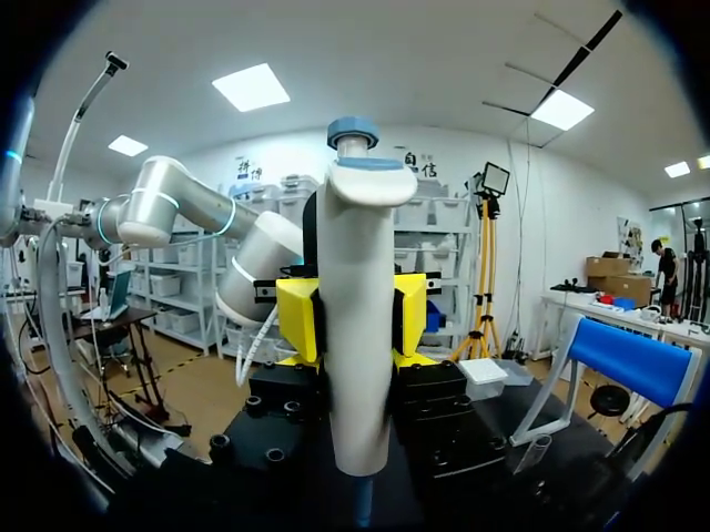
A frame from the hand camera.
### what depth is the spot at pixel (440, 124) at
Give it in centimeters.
about 222.7cm

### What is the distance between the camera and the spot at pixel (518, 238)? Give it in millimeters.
about 2188mm

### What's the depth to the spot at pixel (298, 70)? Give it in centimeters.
about 143.7cm

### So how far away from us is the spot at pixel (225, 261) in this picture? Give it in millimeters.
about 2200mm

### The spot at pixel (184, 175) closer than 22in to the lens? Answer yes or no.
yes

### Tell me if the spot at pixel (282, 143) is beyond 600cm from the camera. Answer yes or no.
no

